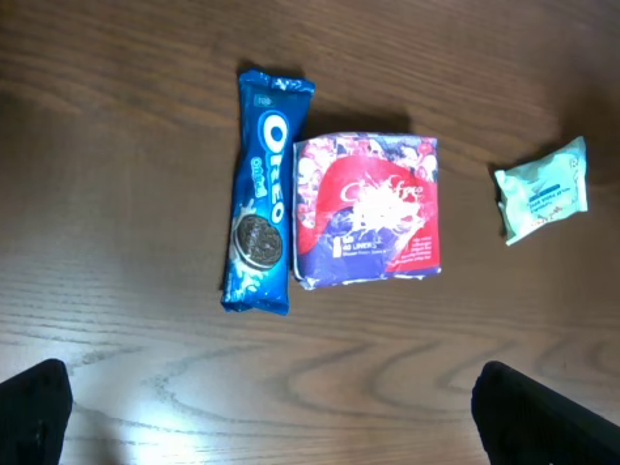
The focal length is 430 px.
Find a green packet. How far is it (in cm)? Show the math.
Pixel: (543, 184)
Edge pixels: (501, 209), (585, 174)
Size in the image = sqrt((585 - 501)^2 + (209 - 174)^2) = 91 px
Actual size ≈ 10.0 cm
Depth = focal length * actual size / size in the image = 430 * 10.0 / 91 = 47.3 cm
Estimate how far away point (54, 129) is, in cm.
31.2
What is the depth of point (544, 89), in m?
0.466
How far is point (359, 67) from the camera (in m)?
0.389
